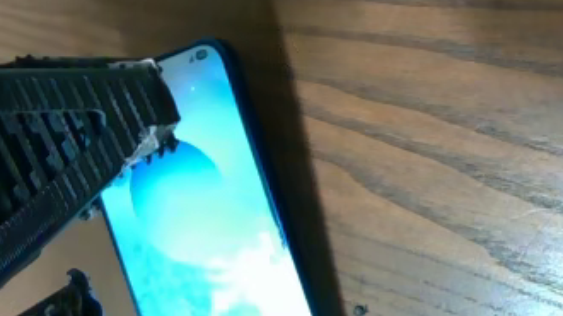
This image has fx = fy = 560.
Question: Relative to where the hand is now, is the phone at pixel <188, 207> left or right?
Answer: Left, I think.

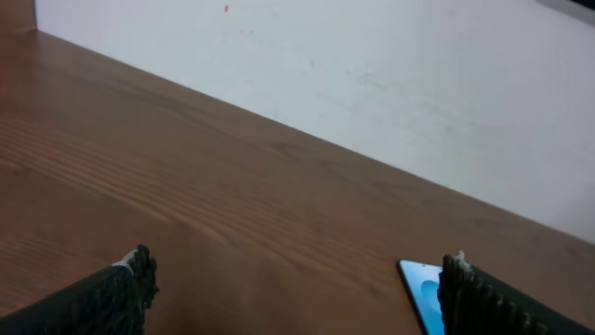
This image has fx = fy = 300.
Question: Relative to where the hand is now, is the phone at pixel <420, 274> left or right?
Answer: Right, I think.

